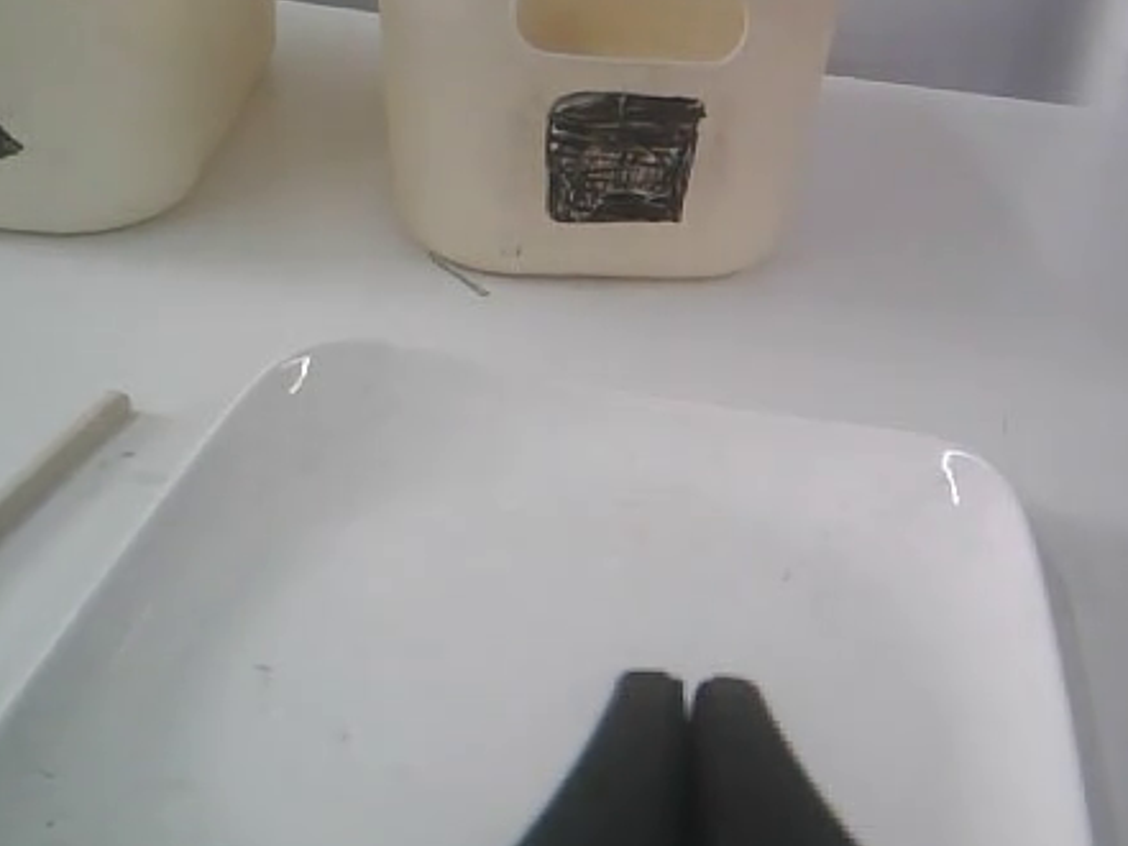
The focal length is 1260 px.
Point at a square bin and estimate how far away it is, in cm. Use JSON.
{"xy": [617, 70], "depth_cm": 43.5}
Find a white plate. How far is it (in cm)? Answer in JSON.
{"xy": [515, 709], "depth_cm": 31.7}
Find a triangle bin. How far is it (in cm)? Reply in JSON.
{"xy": [52, 42], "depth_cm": 42.6}
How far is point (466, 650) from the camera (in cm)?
33.3
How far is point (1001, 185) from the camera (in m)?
0.633
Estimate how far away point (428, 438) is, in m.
0.395
